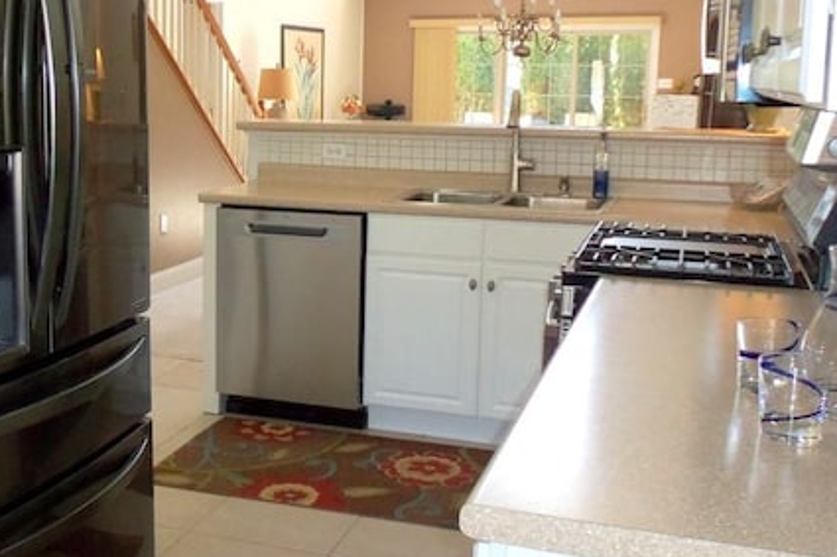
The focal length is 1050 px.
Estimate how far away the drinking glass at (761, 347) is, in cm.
172.9
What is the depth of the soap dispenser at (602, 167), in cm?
405.1
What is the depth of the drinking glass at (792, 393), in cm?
146.8
